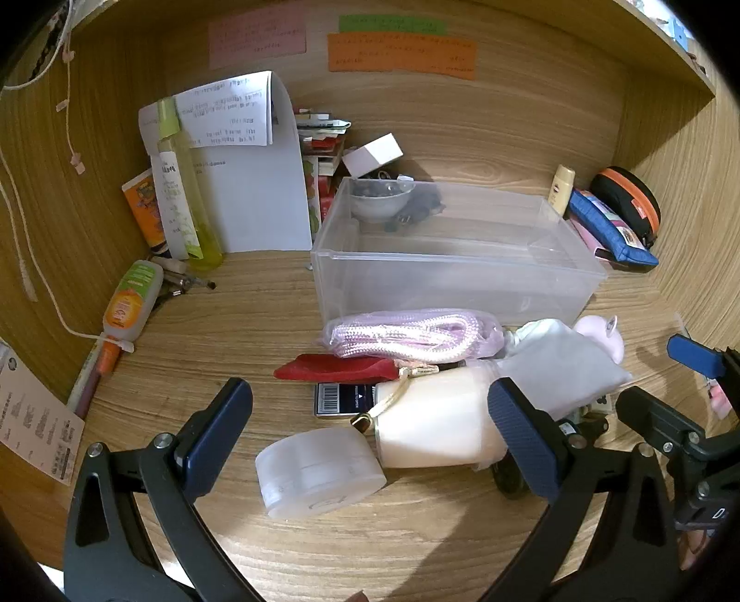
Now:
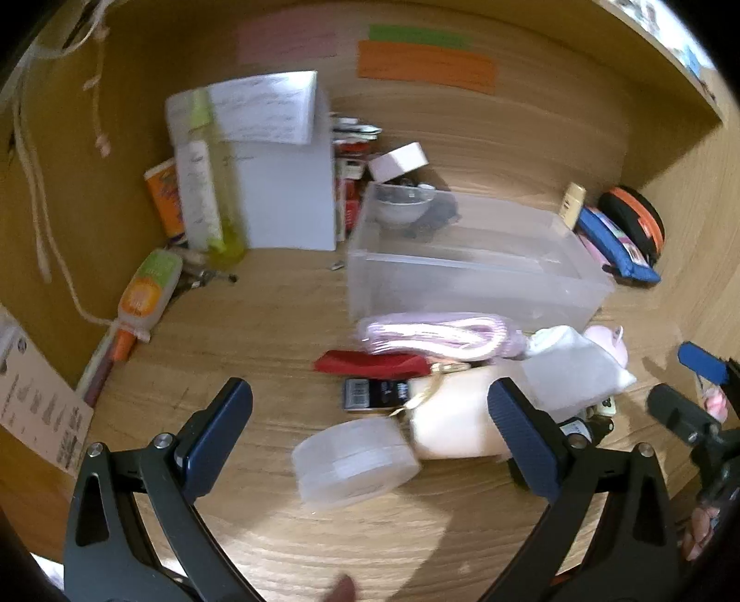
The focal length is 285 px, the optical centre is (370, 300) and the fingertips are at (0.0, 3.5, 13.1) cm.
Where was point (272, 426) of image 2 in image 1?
[246, 433]
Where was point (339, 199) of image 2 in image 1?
[314, 197]
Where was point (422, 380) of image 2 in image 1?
[389, 385]
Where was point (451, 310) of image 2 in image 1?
[430, 306]
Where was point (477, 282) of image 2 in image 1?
[460, 276]
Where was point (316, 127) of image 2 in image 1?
[281, 127]
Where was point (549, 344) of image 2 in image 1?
[534, 339]
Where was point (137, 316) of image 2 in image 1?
[120, 327]
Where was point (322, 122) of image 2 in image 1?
[288, 121]
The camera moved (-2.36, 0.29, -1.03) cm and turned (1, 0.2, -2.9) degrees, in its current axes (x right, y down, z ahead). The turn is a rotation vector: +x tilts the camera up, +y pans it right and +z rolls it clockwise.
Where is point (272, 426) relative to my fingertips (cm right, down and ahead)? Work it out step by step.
Match in image 1: (246, 433)
Lens distortion: too large to triangulate
Estimated depth ≈ 18.4 cm
Right of the camera ≈ -7.2 cm
Down from the camera ≈ 9.1 cm
Offset = (right, down, depth) - fingertips = (-7.2, 9.1, 18.4) - (0.0, 3.5, 13.1) = (-7.2, 5.6, 5.3) cm
Is that point where the fingertips would close? no
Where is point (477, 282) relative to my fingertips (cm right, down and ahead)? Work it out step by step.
Match in image 1: (460, 276)
Lens distortion: too large to triangulate
Estimated depth ≈ 21.9 cm
Right of the camera ≈ 8.6 cm
Down from the camera ≈ -1.5 cm
Offset = (right, down, depth) - fingertips = (8.6, -1.5, 21.9) - (0.0, 3.5, 13.1) = (8.6, -5.0, 8.8) cm
Is that point where the fingertips would close? no
